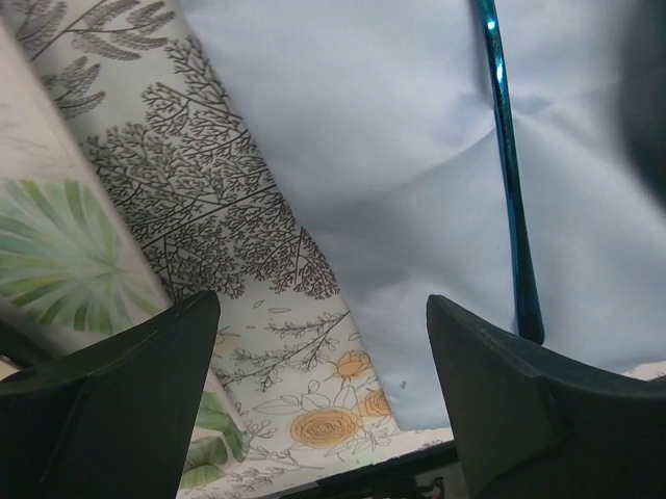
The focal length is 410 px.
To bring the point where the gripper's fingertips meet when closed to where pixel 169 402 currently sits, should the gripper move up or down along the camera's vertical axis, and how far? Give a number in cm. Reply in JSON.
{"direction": "down", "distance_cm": 2.1}

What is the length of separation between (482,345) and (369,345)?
9.4 centimetres

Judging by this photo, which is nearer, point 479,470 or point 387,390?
point 479,470

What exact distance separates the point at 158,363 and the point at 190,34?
0.293 feet

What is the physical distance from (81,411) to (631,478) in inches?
3.30

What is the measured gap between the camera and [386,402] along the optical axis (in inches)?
8.84

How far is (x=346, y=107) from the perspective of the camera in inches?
4.97

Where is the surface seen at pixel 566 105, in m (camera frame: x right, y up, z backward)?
(0.079, 0.048, -0.131)

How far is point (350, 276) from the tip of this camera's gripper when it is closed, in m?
0.02

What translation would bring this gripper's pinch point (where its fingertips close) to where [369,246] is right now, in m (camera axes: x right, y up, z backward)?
(0.019, 0.020, -0.008)

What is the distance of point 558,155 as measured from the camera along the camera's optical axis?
14.1 centimetres

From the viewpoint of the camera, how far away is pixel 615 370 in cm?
21.3

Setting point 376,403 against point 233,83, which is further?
point 376,403

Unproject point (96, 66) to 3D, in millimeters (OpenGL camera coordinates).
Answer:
(-65, 54, -116)

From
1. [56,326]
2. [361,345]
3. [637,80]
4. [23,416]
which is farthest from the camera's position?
[361,345]

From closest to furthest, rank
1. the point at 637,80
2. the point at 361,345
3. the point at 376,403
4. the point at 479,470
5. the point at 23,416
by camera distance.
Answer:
the point at 23,416 < the point at 479,470 < the point at 637,80 < the point at 361,345 < the point at 376,403

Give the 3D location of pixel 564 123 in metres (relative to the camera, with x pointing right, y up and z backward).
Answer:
(0.080, 0.043, -0.135)

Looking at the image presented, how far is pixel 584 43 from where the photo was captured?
0.12m

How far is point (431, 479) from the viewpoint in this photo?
0.28m

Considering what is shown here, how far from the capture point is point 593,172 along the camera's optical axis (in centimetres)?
14.5

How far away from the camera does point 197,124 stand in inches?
5.03

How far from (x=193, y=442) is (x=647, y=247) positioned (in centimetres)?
23.6

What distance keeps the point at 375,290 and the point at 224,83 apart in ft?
0.32

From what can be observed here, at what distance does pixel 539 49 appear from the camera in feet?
0.40

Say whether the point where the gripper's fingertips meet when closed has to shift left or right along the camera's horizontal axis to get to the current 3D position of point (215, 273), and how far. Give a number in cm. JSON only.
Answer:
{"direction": "left", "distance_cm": 4.2}

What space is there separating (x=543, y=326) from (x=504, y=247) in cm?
5.0
